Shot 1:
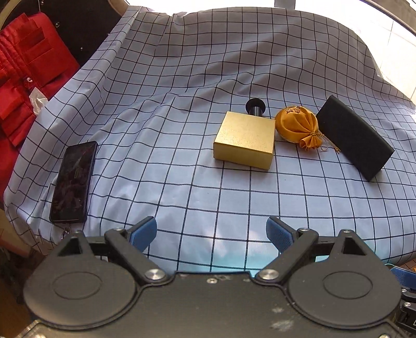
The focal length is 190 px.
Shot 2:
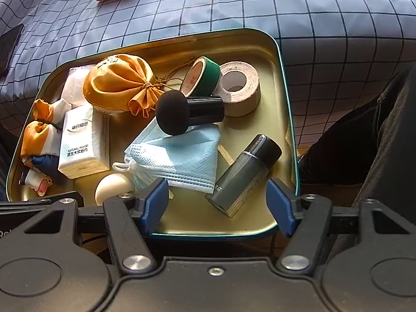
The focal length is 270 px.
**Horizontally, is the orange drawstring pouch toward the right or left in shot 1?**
Right.

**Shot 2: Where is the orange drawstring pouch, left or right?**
Left.

